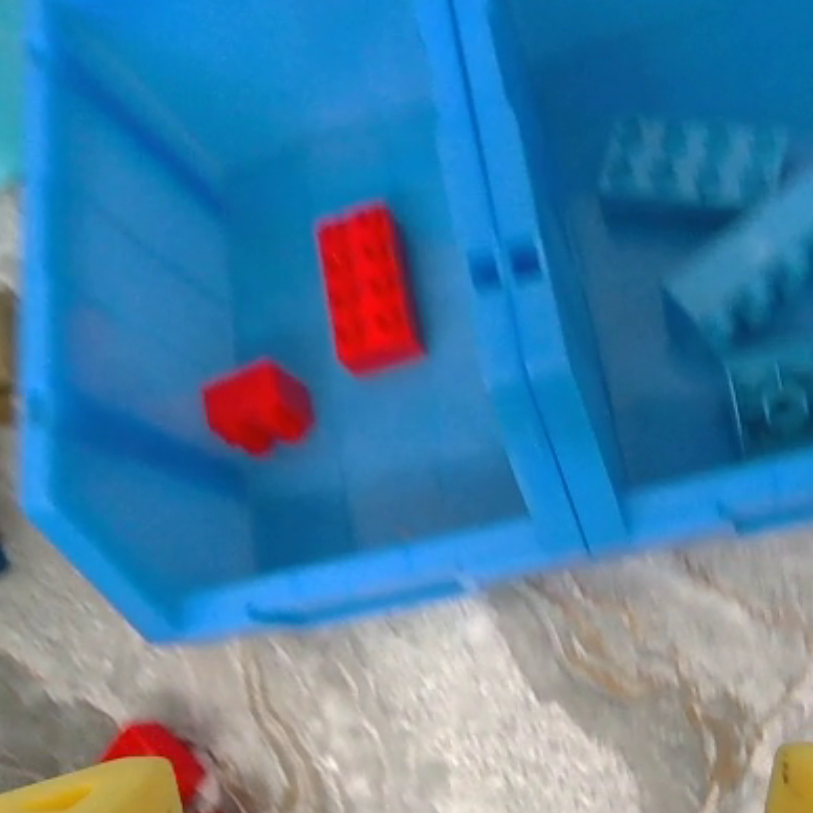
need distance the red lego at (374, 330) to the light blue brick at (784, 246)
15.1 centimetres.
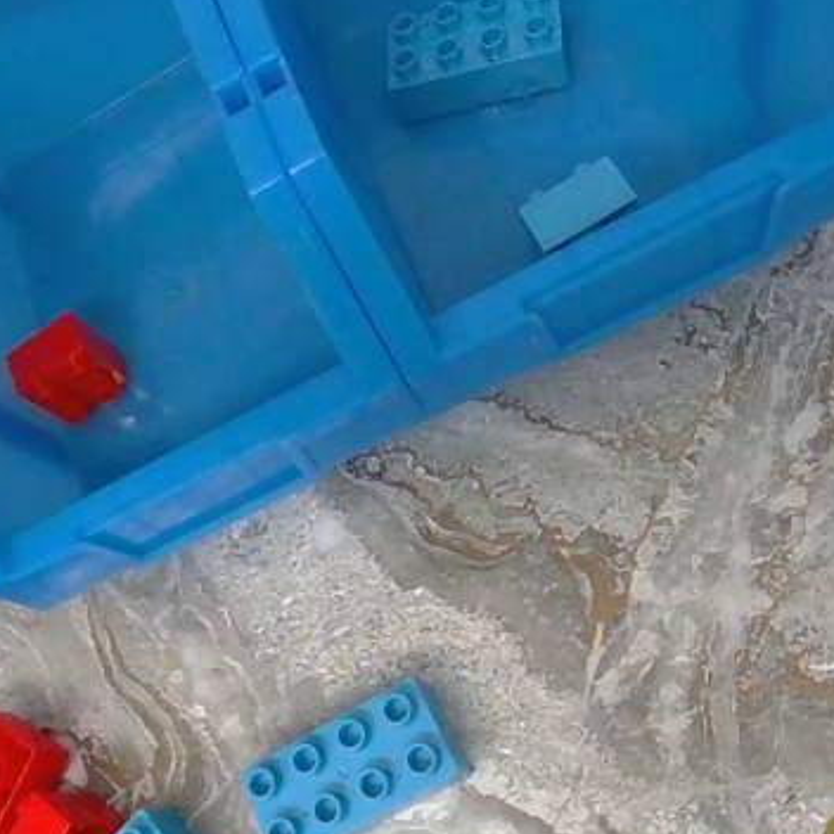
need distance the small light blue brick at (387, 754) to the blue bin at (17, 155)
32.1 centimetres.
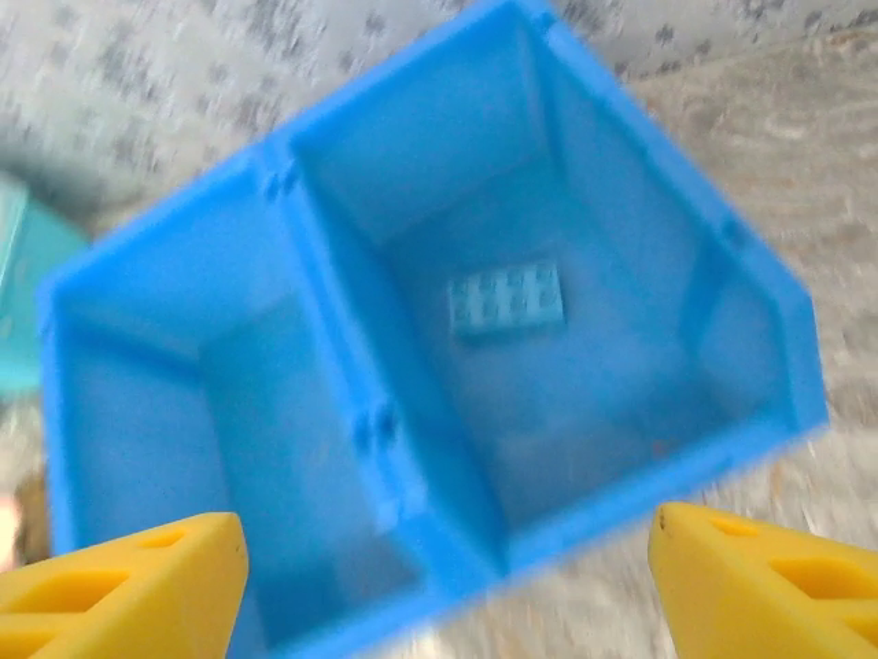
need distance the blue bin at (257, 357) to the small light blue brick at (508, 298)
17.8 centimetres.
